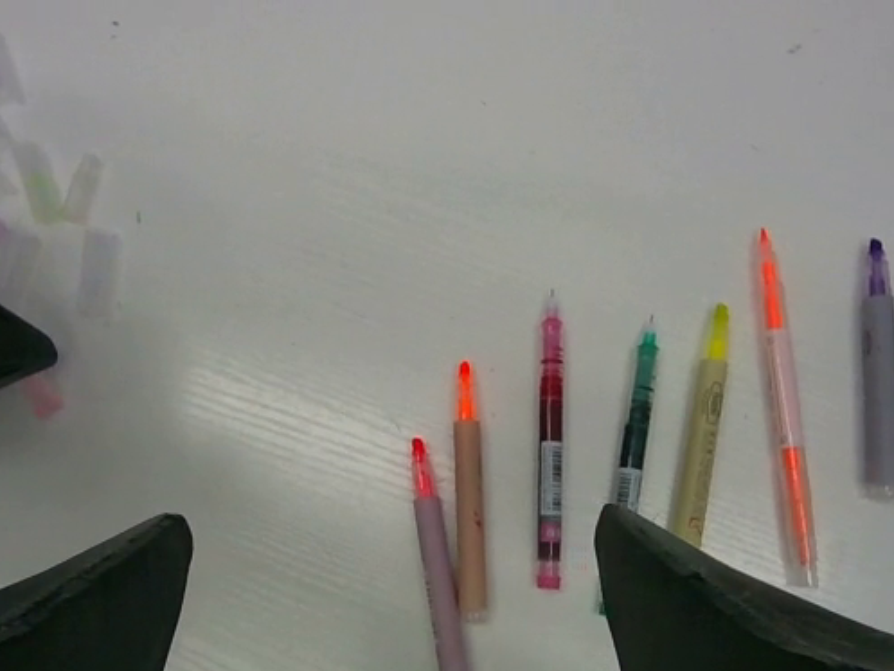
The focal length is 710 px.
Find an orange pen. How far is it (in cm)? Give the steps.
Location: (777, 340)
Endpoints: (765, 228), (804, 584)
Size in the image = √((804 - 765)² + (584 - 228)²) = 358 px
Real size ≈ 14.4 cm
Depth = focal length · real size / size in the image = 710 · 14.4 / 358 = 28.6 cm
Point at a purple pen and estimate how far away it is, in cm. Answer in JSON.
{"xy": [430, 513], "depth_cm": 28.9}
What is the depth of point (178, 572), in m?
0.14
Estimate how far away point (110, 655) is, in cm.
11.1
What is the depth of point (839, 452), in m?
0.28
